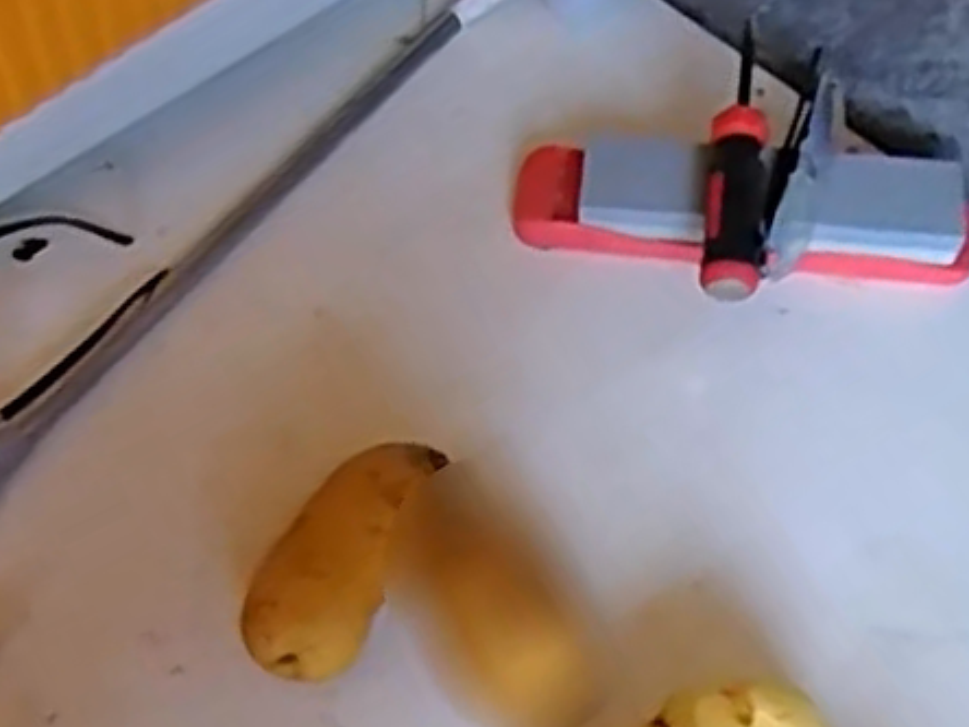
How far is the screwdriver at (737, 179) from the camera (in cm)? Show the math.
Edges: (747, 25), (732, 300)
Real size across the line of sight: about 14.4 cm
Size in pixels = sqrt((747 - 732)^2 + (300 - 25)^2) = 275 px
Focal length: about 1340 px
Depth = focal length * real size / size in pixels = 1340 * 14.4 / 275 = 70.2 cm
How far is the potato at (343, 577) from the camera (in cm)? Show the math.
Edges: (389, 442), (276, 677)
Real size across the line of sight: about 12.0 cm
Size in pixels = sqrt((389 - 276)^2 + (677 - 442)^2) = 261 px
Depth = focal length * real size / size in pixels = 1340 * 12.0 / 261 = 61.6 cm
